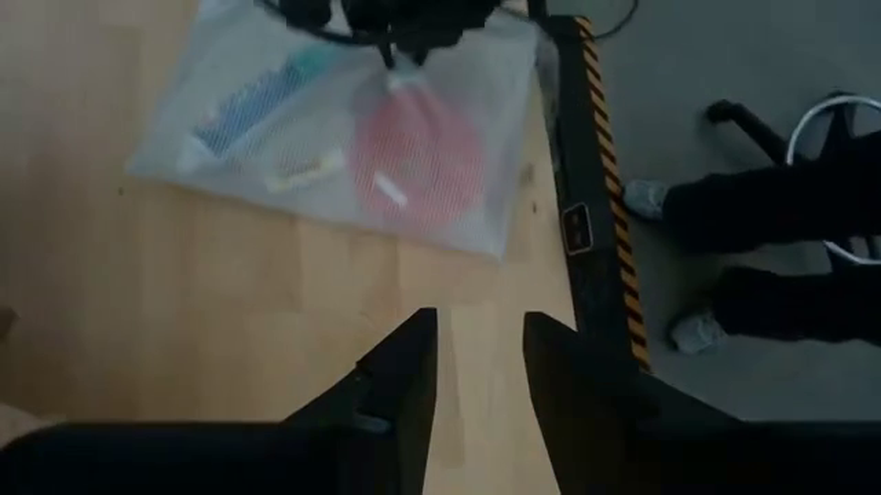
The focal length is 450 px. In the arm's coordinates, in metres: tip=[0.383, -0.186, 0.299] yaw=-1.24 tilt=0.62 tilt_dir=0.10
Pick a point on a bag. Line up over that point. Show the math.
Bag: at (300, 131)
Going straight down, the gripper lands at: (404, 354)
Error right in the image ≈ -0.099 m
Error up in the image ≈ 0.198 m
Image right, in the arm's axes = (cos(yaw), sin(yaw)) = (cos(-1.24), sin(-1.24)) = (0.325, -0.946)
Image up, in the arm's axes = (-sin(yaw), cos(yaw)) = (0.946, 0.325)
Move = error right · image right + error up · image up = -0.099 · (0.325, -0.946) + 0.198 · (0.946, 0.325) = (0.155, 0.158) m
Goal = tip + move = (0.383, -0.186) + (0.155, 0.158) = (0.538, -0.028) m
Length of the move = √(0.155² + 0.158²) = 0.221 m
Lined up before the move (within 0.02 m)? 0.221 ≥ 0.02, so no
